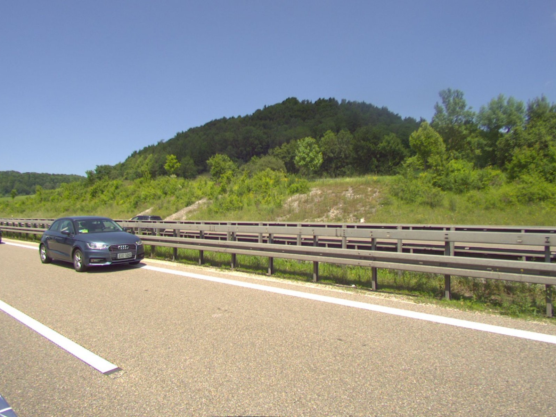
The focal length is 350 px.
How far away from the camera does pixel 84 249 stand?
8528mm

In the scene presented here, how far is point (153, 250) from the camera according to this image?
464 inches

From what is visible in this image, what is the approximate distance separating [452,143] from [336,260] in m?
52.4

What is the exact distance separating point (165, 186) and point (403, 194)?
4343 centimetres

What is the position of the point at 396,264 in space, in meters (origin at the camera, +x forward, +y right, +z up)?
(6.47, 2.13, -0.98)

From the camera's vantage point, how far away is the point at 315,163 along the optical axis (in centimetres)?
4518

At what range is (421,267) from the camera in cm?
618

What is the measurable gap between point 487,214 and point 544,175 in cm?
620

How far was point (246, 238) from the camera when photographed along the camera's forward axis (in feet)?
34.8

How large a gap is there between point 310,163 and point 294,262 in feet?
120

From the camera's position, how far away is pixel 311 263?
30.2ft

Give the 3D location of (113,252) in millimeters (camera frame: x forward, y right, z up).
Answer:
(9077, -4461, -1151)

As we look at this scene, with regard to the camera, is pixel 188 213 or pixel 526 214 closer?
pixel 526 214

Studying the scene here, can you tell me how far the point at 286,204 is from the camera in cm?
4050

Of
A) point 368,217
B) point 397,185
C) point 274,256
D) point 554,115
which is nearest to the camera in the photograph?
point 274,256

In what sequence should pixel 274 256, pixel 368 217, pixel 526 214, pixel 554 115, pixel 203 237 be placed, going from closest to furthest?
pixel 274 256 < pixel 203 237 < pixel 526 214 < pixel 368 217 < pixel 554 115

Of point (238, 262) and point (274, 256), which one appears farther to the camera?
point (238, 262)

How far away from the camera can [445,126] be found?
1983 inches

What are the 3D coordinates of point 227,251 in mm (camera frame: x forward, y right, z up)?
(8978, -1323, -1081)

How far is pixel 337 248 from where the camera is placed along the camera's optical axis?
8795 mm

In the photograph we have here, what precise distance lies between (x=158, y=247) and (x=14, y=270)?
13.8ft

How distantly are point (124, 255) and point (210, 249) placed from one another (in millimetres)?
2388
